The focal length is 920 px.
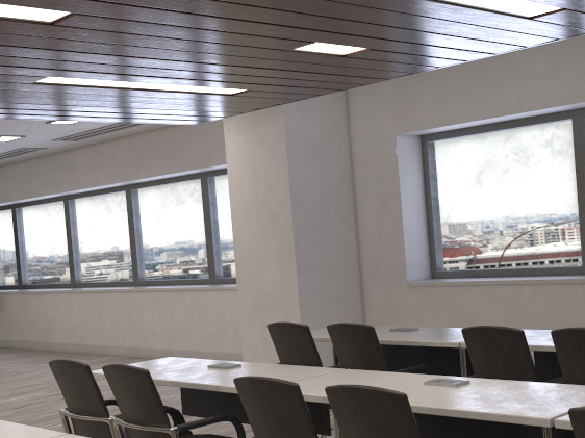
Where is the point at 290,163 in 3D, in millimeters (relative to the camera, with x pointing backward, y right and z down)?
(-8727, -12, -517)

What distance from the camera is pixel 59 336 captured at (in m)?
13.9

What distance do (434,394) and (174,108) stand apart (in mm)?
3851

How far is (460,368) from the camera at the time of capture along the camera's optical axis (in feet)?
19.2

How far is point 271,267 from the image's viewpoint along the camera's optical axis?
8946mm

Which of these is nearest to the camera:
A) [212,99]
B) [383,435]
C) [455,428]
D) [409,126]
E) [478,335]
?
[383,435]

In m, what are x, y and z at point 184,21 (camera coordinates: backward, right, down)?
(-4.21, -0.48, -0.89)

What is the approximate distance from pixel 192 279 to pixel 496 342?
7819 millimetres

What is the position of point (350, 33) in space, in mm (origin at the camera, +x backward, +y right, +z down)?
(-4730, 296, -941)

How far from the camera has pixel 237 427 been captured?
4.39 m

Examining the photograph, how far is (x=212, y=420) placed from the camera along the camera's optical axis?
14.0 ft

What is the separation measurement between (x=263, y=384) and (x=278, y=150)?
5.44m

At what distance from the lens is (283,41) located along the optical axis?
4.79 m

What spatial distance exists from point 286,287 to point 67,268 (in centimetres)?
664

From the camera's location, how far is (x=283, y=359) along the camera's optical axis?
5.80 metres

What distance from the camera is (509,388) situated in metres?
3.65

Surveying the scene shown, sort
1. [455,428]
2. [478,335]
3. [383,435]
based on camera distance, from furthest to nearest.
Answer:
[478,335] > [455,428] > [383,435]

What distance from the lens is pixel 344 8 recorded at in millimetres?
4200

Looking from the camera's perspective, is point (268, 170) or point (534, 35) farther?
point (268, 170)

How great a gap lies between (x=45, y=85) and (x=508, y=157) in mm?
4471

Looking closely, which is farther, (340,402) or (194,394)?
(194,394)

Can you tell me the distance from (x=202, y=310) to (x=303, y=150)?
322 centimetres
